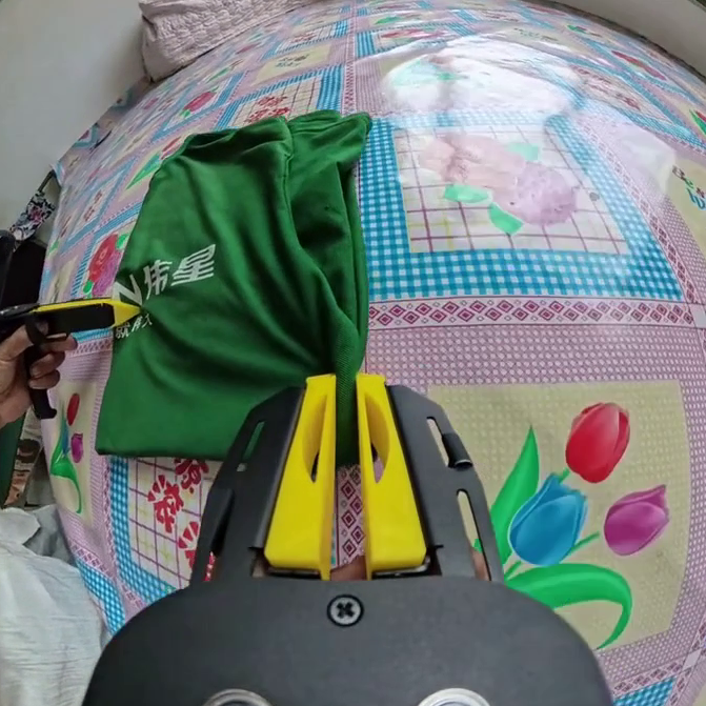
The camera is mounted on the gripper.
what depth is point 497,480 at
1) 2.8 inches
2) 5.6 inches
2
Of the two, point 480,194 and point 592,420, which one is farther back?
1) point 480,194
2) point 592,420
1
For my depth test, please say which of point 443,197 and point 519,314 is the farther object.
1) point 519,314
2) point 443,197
2
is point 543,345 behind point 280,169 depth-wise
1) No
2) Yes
1
